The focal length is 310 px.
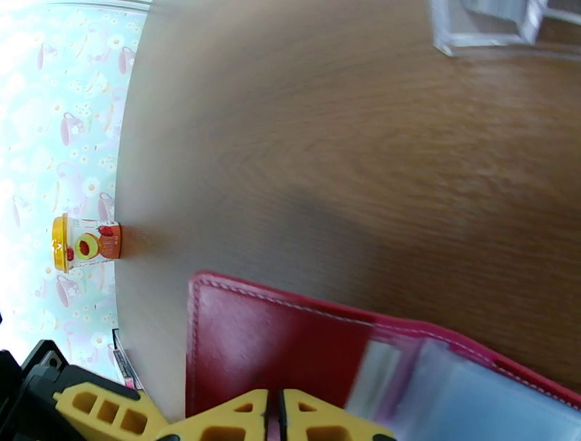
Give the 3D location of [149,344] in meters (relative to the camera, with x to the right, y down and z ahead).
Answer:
(-0.167, 0.128, 0.329)

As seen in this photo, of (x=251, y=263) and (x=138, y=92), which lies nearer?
(x=251, y=263)

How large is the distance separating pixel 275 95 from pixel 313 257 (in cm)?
8.1

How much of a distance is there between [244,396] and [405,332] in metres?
0.050

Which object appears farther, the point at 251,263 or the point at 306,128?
the point at 251,263

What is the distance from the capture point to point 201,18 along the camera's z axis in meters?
0.211

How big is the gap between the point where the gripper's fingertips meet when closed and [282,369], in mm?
8

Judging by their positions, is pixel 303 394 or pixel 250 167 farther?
pixel 250 167

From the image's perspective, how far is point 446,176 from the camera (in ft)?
0.265

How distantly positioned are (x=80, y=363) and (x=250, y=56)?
2.207ft

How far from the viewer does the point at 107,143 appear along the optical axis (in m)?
0.476

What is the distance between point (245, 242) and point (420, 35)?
128mm

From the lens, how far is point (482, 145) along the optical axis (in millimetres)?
71

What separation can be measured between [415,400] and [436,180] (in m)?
0.068

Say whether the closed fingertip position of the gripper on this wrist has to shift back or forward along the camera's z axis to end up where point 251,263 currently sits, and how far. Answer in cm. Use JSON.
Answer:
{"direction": "forward", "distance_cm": 6.7}

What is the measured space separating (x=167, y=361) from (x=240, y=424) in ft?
0.837

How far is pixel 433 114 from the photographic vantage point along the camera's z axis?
8.2 centimetres

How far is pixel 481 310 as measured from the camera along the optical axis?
0.073 m

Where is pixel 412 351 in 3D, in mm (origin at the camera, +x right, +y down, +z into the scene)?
(37, 33, 80)

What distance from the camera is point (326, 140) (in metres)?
0.116

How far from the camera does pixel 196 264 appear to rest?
0.209 m

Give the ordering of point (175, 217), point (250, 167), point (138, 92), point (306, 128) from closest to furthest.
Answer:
1. point (306, 128)
2. point (250, 167)
3. point (175, 217)
4. point (138, 92)

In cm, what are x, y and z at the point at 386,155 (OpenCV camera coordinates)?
(3.4, -2.8, 9.7)

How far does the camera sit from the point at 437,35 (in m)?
0.073

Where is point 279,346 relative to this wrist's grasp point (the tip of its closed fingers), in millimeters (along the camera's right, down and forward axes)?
(-5, -15, 3)

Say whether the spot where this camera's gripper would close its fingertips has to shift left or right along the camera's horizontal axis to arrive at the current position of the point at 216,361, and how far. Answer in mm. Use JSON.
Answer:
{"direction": "left", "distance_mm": 28}

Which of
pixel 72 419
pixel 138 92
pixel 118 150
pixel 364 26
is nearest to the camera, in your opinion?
pixel 72 419
